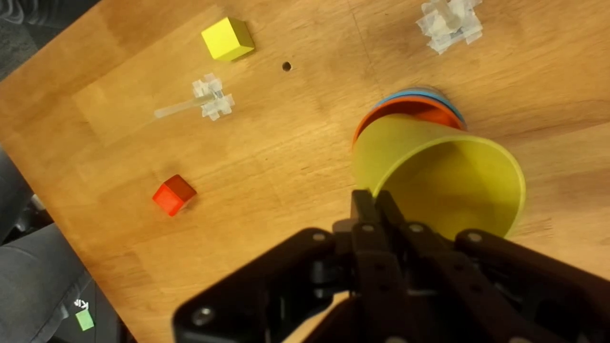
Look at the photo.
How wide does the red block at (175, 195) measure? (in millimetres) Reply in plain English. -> The physical width of the red block at (175, 195) comes out to 47 mm.
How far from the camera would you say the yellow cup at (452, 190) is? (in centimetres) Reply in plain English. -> The camera sees the yellow cup at (452, 190) at a depth of 21.8 cm.
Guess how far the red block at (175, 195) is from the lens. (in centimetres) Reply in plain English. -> Measured from the camera, the red block at (175, 195) is 44.3 cm away.
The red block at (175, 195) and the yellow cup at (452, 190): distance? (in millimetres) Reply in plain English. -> The red block at (175, 195) and the yellow cup at (452, 190) sit about 343 mm from each other.
